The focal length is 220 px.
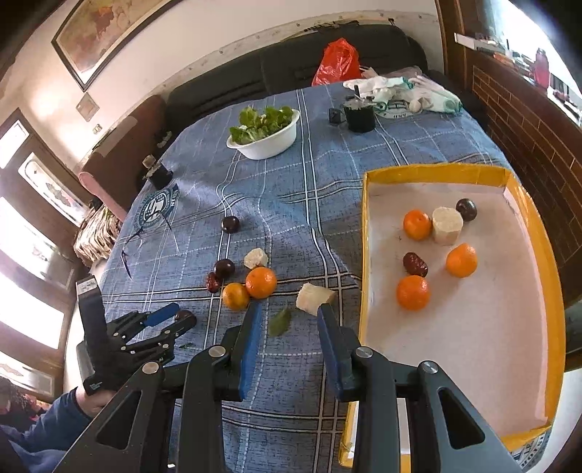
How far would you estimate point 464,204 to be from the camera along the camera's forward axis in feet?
0.65

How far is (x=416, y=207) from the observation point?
245mm

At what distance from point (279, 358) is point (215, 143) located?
0.54 metres

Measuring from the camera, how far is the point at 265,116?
375mm

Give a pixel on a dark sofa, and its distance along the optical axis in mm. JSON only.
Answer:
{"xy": [291, 73], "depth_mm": 1071}

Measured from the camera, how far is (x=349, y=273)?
23.2cm

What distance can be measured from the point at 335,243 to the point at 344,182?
0.10m

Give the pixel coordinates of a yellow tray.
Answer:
(546, 255)

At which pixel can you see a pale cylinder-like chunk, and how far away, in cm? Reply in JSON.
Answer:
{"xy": [446, 225], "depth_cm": 19.1}

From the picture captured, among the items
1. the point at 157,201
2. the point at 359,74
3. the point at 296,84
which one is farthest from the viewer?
the point at 296,84

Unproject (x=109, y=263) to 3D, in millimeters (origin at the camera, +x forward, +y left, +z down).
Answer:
(432, 449, 32)

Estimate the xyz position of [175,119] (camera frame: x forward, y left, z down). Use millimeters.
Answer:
(1406, 904, -1056)

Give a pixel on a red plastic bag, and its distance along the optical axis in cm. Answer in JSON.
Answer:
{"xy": [335, 62], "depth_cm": 73.0}

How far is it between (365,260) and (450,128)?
0.34 metres

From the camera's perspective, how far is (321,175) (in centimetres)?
33.6

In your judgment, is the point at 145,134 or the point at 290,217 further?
the point at 145,134

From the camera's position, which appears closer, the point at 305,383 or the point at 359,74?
the point at 305,383

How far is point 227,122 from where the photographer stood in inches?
22.91

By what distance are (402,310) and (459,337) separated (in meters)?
0.07

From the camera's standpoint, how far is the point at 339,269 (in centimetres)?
24.9

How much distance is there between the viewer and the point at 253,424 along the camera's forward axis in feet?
0.59
